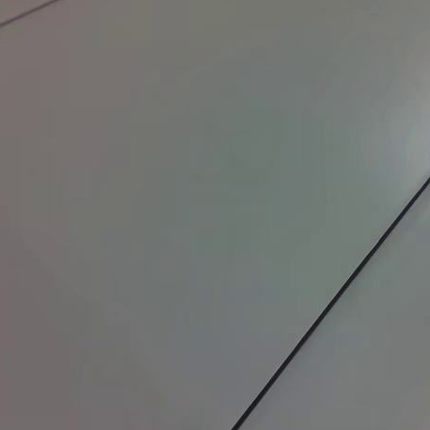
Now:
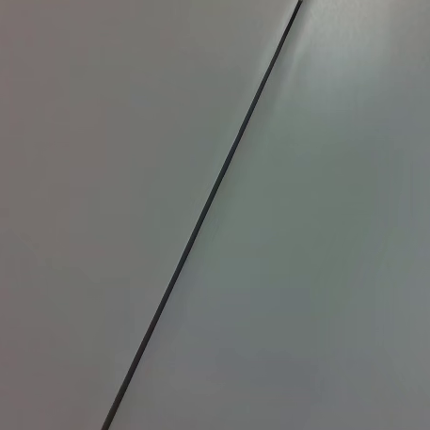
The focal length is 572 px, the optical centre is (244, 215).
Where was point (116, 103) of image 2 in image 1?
[282, 182]
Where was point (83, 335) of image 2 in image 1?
[202, 382]
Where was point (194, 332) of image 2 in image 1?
[295, 413]
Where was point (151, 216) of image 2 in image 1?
[285, 293]
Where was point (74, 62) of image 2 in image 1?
[257, 138]
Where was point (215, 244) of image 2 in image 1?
[333, 336]
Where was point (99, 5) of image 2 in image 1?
[290, 93]
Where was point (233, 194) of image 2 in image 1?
[362, 295]
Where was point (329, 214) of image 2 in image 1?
out of view
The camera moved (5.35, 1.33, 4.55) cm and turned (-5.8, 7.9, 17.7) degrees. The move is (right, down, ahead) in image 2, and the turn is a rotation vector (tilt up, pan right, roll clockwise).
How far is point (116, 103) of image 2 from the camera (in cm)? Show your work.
In image 1: (282, 182)
Lens distortion: small
With the camera's turn undone = (282, 182) rotated by (5.8, -7.9, -17.7) degrees = (183, 126)
Disparity in x = 183 - 116 = 67 px
Pixels from centre = 183 - 244 = -61 px
Depth = (focal length · move right - pixels from centre · move ahead) / disparity = (572 · 5.35 - (-61) · 4.55) / 67 = (3060.2 - (-277.55)) / 67 = 3337.75 / 67 = 49.8 cm
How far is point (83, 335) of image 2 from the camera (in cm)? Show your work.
In image 1: (202, 382)
Lens distortion: small
With the camera's turn undone = (202, 382) rotated by (5.8, -7.9, -17.7) degrees = (169, 340)
Disparity in x = 169 - 83 = 86 px
Pixels from centre = 169 - 244 = -75 px
Depth = (focal length · move right - pixels from centre · move ahead) / disparity = (572 · 5.35 - (-75) · 4.55) / 86 = (3060.2 - (-341.25)) / 86 = 3401.45 / 86 = 39.6 cm
